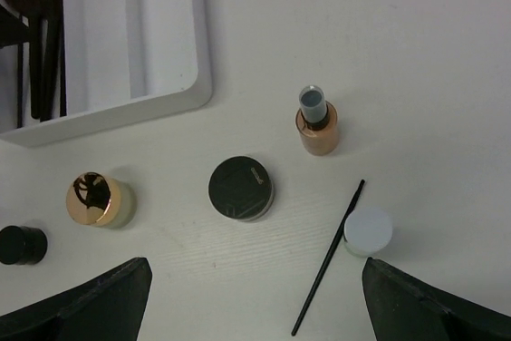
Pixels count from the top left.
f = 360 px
<question>Measured against the white three-compartment tray at (137, 53), does the tan bottle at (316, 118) sit left or right in the frame?</question>
<answer>right</answer>
<question>When the larger black compact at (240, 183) is moved to the white three-compartment tray at (137, 53), does it go right or left in the photo?</question>
<answer>left</answer>
<question>in the photo, does the tan bottle have to go down or up to get to the white three-compartment tray at (137, 53)?</question>
<answer>up</answer>
